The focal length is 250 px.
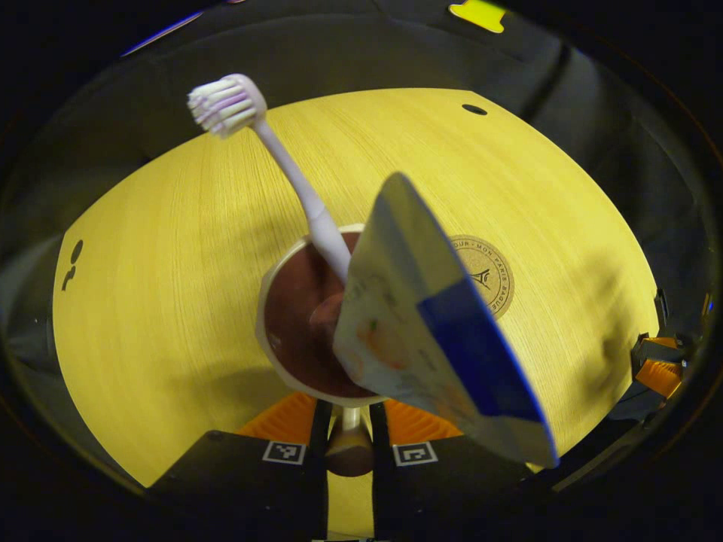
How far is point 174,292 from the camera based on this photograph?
194mm

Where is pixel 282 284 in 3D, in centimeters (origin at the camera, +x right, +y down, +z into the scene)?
(-3.6, 0.7, 10.5)

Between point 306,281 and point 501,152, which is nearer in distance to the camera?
point 306,281

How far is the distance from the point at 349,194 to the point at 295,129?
0.170 m

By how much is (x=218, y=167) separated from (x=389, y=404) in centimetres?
34.6

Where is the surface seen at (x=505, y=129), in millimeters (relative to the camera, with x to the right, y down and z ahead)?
(279, -310, 322)

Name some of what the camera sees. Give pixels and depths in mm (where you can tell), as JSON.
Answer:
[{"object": "coaster", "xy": [486, 263], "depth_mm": 220}, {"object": "toothpaste", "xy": [430, 331]}, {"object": "cup", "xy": [293, 323]}, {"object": "toothbrush", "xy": [305, 189]}, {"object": "desk", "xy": [172, 248], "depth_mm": 211}]

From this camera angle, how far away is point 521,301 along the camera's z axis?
0.682 feet

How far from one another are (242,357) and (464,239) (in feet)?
0.805

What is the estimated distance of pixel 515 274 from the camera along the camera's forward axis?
218 mm

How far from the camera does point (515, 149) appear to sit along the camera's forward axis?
297 millimetres

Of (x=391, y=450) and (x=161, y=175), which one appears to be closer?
(x=391, y=450)

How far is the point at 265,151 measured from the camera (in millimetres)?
264

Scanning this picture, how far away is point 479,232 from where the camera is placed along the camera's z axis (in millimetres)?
233

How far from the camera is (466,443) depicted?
0.058 m

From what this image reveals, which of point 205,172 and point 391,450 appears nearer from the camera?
point 391,450

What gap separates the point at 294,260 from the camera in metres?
0.106

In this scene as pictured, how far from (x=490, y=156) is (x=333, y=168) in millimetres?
233
